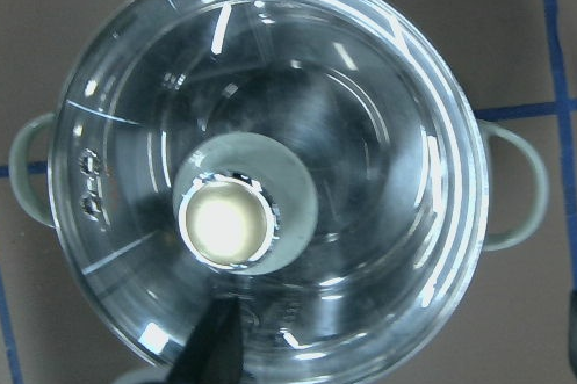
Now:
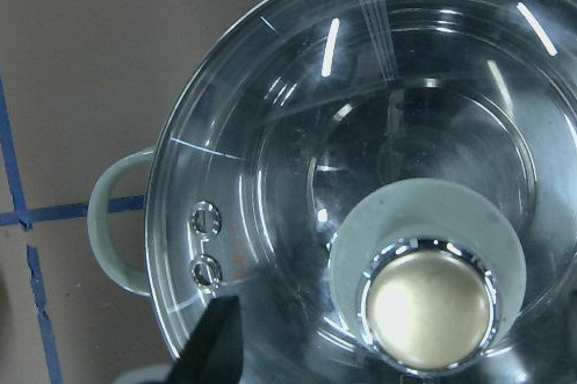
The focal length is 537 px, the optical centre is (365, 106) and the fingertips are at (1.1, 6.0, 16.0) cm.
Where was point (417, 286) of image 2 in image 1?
[223, 205]
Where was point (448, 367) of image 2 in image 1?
[236, 265]
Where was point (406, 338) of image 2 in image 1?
[213, 241]
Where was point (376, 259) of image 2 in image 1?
[195, 183]
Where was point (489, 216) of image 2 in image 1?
[288, 161]
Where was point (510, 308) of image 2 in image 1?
[298, 227]
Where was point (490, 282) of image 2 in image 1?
[277, 207]
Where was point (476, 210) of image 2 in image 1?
[279, 156]
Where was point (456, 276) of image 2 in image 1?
[249, 200]
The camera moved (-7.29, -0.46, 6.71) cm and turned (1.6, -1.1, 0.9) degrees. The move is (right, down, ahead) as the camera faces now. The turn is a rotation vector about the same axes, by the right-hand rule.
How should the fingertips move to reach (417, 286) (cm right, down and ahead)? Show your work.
Match in image 1: (223, 205)
Lens distortion: small
Corrected for the turn = (223, 205) rotated by (-1.6, 1.1, -0.9) degrees = (235, 222)
Shift in x = 235 − 417 = -182 px
Pixels from centre = 235 − 365 = -130 px
Depth = (focal length × move right − pixels from centre × move ahead) ÷ shift = (537 × (-7.29) − (-130) × 6.71) ÷ (-182) = (-3914.73 − (-872.3)) ÷ (-182) = -3042.43 ÷ (-182) = 16.7 cm
Right of the camera = (x − centre x) × depth ÷ focal length = (417 − 365) × 16.7 ÷ 537 = 1.6 cm
Down from the camera = (y − centre y) × depth ÷ focal length = (286 − 106) × 16.7 ÷ 537 = 5.6 cm
Offset = (right, down, depth) − fingertips = (1.6, 5.6, 16.7) − (1.1, 6.0, 16.0) = (0.5, -0.4, 0.7) cm
Between the fingers? maybe
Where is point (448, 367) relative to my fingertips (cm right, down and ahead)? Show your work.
Match in image 1: (236, 265)
Lens distortion: small
Corrected for the turn = (236, 265) rotated by (-1.6, 1.1, -0.9) degrees = (248, 283)
Shift in x = 248 − 448 = -200 px
Pixels from centre = 248 − 365 = -117 px
Depth = (focal length × move right − pixels from centre × move ahead) ÷ shift = (537 × (-7.29) − (-117) × 6.71) ÷ (-200) = (-3914.73 − (-785.07)) ÷ (-200) = -3129.66 ÷ (-200) = 15.6 cm
Right of the camera = (x − centre x) × depth ÷ focal length = (448 − 365) × 15.6 ÷ 537 = 2.4 cm
Down from the camera = (y − centre y) × depth ÷ focal length = (367 − 106) × 15.6 ÷ 537 = 7.6 cm
Offset = (right, down, depth) − fingertips = (2.4, 7.6, 15.6) − (1.1, 6.0, 16.0) = (1.3, 1.6, -0.4) cm
Between the fingers? maybe
